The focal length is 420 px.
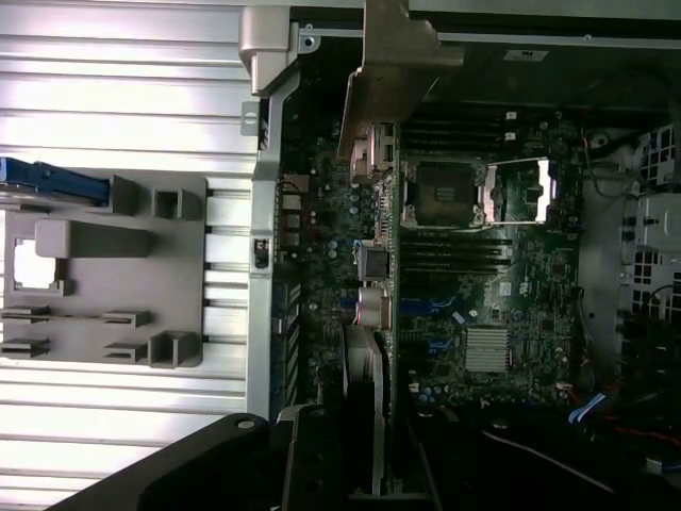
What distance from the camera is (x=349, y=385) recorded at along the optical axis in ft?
0.405

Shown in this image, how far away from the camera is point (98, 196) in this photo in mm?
398

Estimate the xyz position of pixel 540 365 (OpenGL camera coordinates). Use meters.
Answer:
(0.208, -0.109, -0.432)

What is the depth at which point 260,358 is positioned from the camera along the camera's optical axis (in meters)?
0.286

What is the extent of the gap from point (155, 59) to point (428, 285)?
1.248ft

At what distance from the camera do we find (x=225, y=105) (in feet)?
1.475

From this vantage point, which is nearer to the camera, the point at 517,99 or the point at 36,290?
the point at 517,99

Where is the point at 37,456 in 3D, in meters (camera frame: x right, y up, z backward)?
(-0.338, -0.219, -0.464)

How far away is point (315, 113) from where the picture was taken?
1.406ft

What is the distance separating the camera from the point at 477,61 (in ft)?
1.073

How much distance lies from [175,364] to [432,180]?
12.50 inches

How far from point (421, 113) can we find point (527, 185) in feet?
0.430

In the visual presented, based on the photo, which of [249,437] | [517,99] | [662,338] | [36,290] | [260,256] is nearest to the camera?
[249,437]

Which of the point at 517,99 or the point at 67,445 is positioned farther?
the point at 67,445

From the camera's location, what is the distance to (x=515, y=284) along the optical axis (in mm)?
430

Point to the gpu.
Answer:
(374, 309)

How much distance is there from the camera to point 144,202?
0.449 metres

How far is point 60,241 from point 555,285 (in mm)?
450
